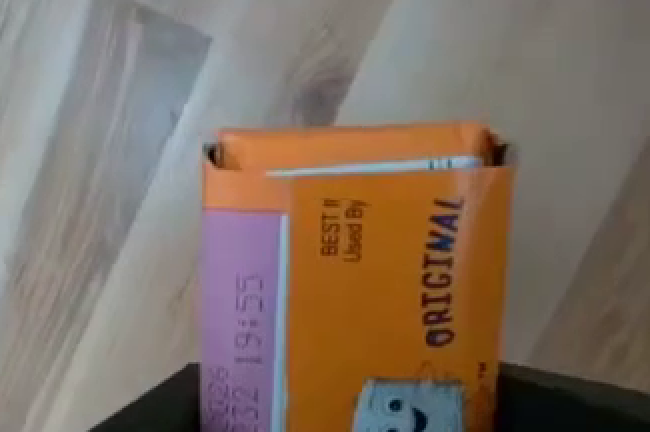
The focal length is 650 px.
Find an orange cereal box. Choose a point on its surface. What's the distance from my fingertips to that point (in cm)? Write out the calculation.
Where the fingertips would meet: at (331, 391), depth ~ 11.0 cm
Orange cereal box: at (353, 279), depth ~ 7.7 cm
Forward = object depth - fingertip depth = 7.7 - 11.0 = -3.3 cm
Right of the fingertips ~ 0.0 cm
Down from the fingertips ~ -1.9 cm
Straight-line distance = sqrt(forward**2 + right**2 + down**2) = sqrt((-3.3)**2 + 0.0**2 + (-1.9)**2) = 3.8 cm
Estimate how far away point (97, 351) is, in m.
0.208
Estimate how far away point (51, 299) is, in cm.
20.7
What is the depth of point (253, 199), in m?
0.078
